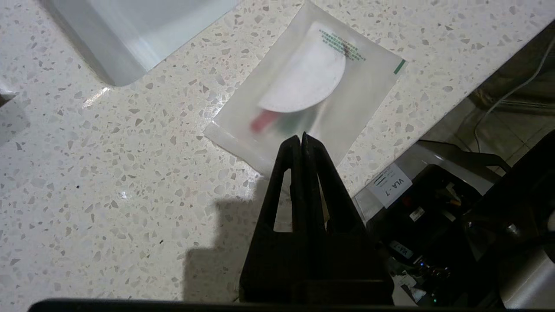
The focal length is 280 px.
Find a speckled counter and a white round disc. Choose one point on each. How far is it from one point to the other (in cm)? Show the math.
Speckled counter: at (108, 181), depth ≈ 15.1 cm
White round disc: at (312, 82), depth ≈ 15.9 cm
Offset in the image plane ≈ 12.4 cm
Depth offset = 15.9 − 15.1 = 0.8 cm
Distance = √(offset in the image plane² + depth offset²) = √(12.4² + 0.8²) = 12.4 cm
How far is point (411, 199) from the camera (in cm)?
75.5
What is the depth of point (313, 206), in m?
0.090
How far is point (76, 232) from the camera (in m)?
0.147
